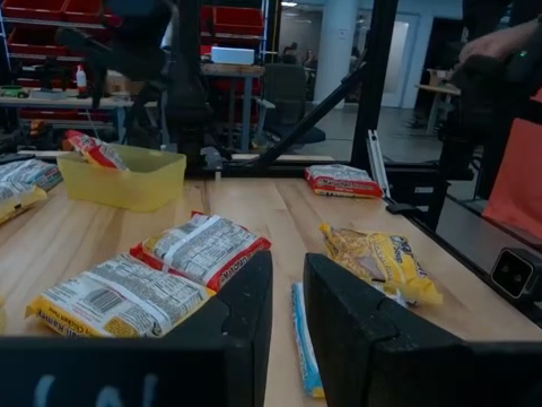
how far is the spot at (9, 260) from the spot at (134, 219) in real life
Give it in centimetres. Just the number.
16.9
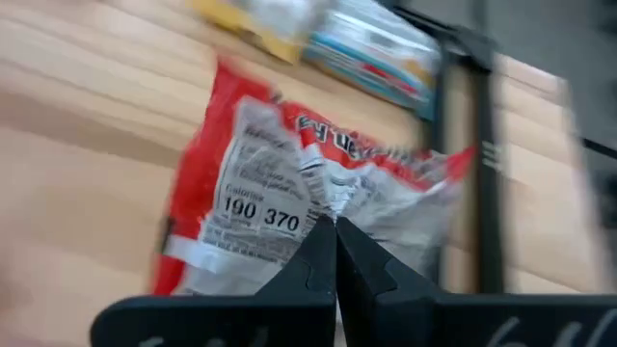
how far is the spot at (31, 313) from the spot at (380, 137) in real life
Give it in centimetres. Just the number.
28.1
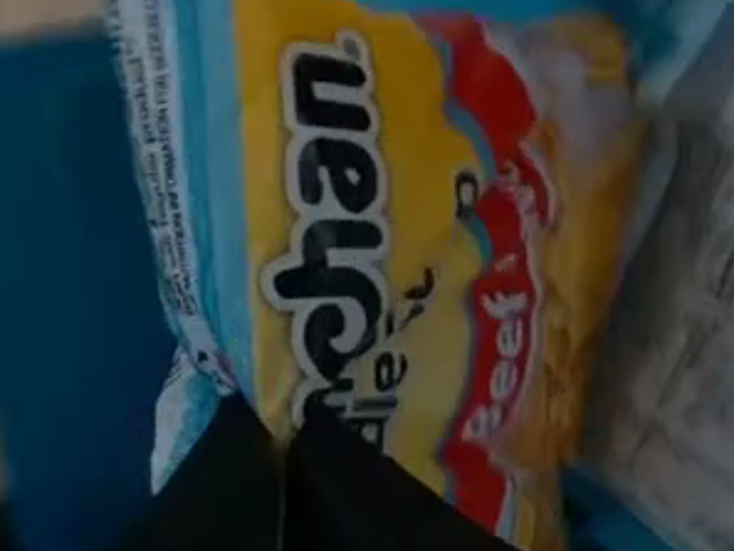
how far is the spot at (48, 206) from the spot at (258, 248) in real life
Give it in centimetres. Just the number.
13.7
